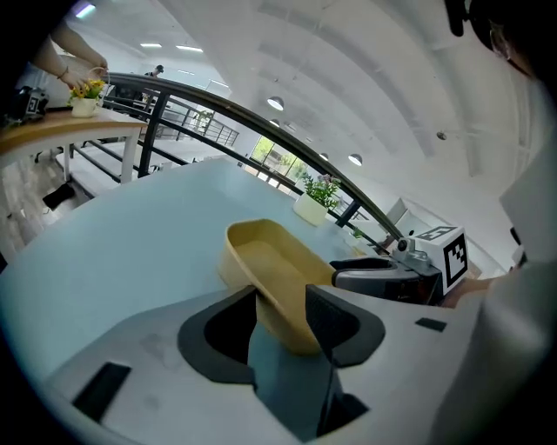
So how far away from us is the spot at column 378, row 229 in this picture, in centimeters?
Approximately 289.1 centimeters.

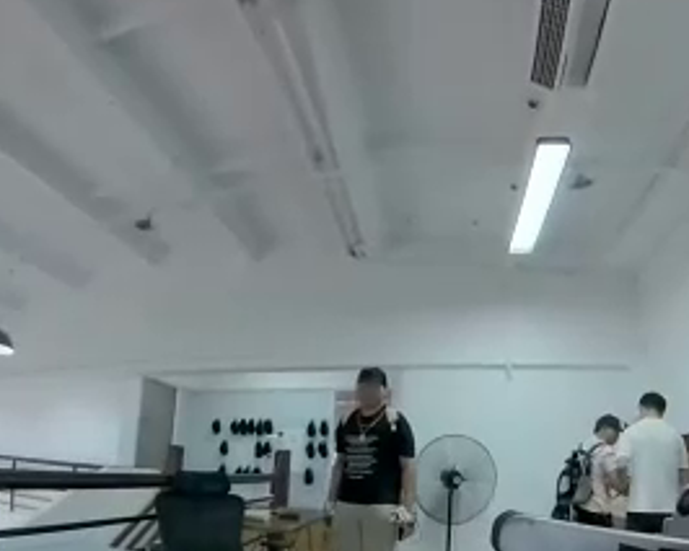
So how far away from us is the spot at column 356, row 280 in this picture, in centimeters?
Approximately 435.3 centimeters.

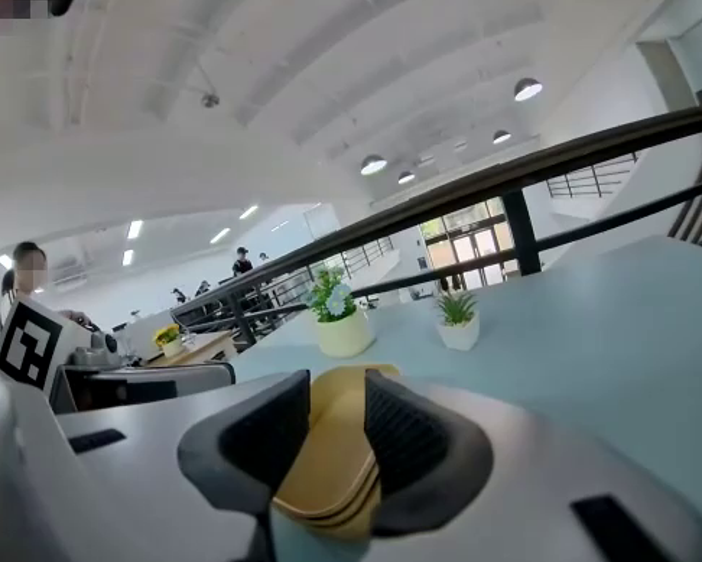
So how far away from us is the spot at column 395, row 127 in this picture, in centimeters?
Approximately 449.6 centimeters.

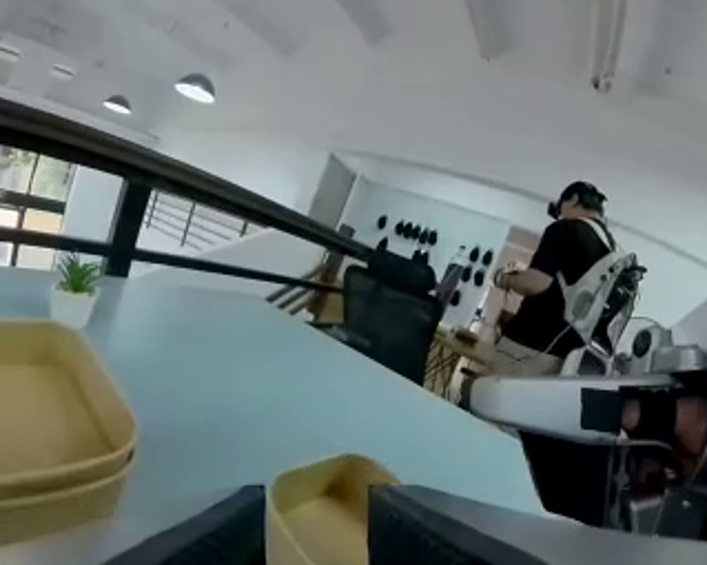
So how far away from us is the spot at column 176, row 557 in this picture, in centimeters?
Approximately 4.7 centimeters.

